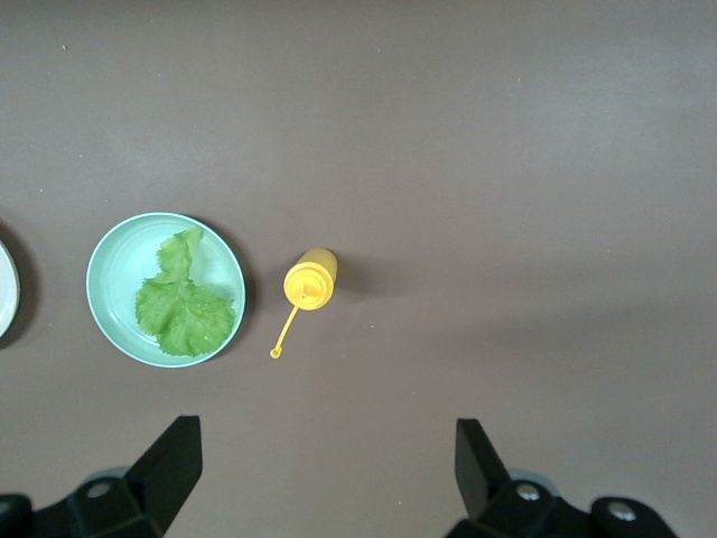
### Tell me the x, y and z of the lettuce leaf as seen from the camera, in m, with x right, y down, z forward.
(-0.219, 0.063, 0.556)

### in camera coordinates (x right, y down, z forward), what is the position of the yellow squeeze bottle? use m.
(-0.049, 0.010, 0.412)

